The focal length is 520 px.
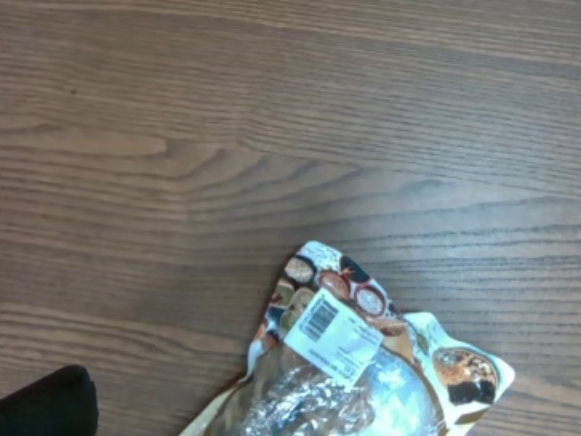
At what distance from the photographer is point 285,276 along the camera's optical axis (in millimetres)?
340

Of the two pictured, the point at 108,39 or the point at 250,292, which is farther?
the point at 108,39

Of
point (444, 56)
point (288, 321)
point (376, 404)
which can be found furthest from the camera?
point (444, 56)

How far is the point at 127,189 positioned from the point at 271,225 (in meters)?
0.101

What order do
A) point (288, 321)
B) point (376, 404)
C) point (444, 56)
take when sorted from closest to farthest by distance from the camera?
1. point (376, 404)
2. point (288, 321)
3. point (444, 56)

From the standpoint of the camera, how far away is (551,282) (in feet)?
1.072

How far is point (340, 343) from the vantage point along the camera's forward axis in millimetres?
308

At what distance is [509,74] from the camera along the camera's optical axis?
34.1 cm

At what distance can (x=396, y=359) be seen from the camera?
30.3 cm

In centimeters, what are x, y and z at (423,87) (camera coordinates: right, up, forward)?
(9.2, 9.0, 34.8)

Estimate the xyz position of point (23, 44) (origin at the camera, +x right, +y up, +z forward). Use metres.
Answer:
(-0.184, 0.121, 0.387)

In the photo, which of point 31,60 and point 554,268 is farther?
point 31,60

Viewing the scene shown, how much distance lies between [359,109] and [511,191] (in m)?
0.117

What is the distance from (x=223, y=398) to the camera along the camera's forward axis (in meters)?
0.350

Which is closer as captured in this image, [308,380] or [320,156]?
[308,380]

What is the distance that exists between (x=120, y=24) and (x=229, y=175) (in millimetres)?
132

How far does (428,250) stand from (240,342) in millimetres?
138

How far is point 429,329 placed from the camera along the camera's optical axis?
31.3cm

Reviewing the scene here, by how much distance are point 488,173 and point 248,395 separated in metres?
0.212

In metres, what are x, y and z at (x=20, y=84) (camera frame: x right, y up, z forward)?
(-0.184, 0.092, 0.385)

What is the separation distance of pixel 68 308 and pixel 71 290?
12 mm

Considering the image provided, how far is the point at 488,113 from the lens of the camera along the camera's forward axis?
13.42 inches

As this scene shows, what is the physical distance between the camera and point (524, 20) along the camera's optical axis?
0.343 m
